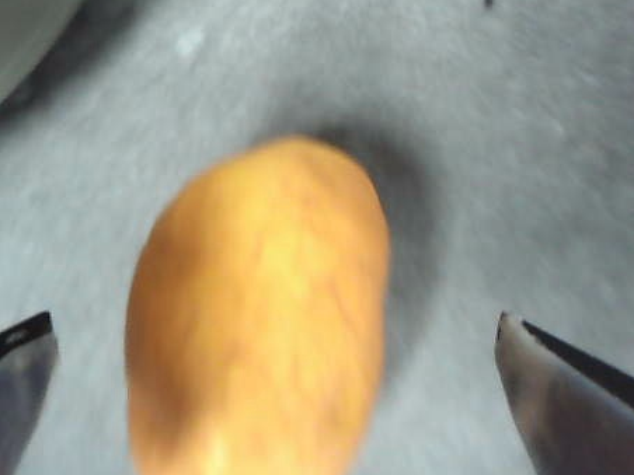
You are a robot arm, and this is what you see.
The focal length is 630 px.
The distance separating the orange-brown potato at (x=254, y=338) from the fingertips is 1.1 centimeters.
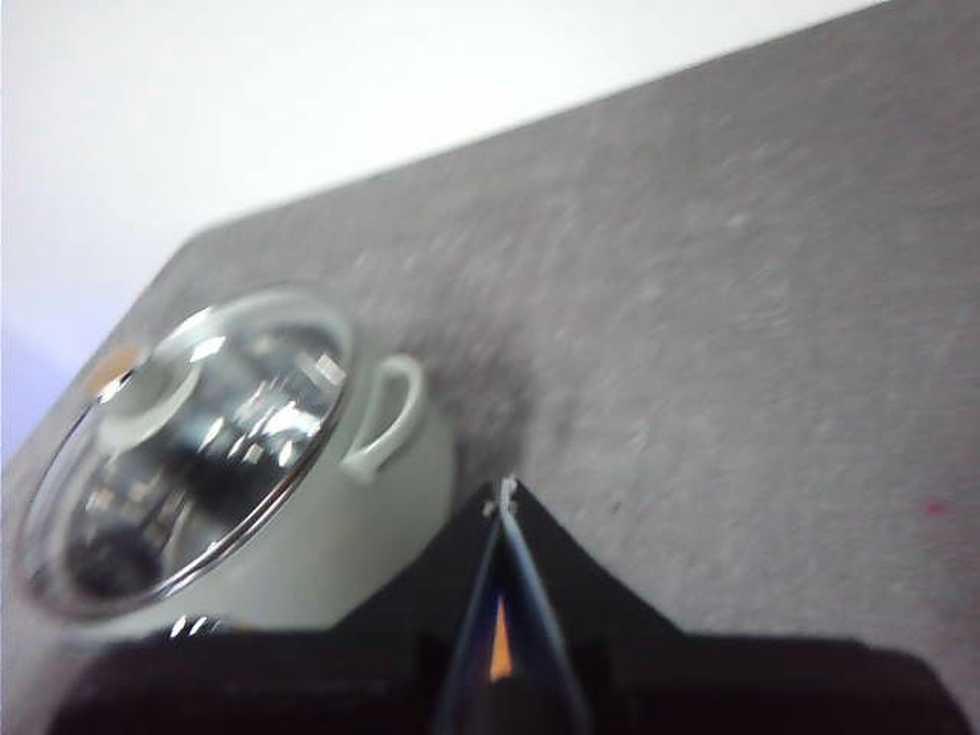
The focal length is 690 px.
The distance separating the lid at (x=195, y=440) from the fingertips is 41.2 centimeters.
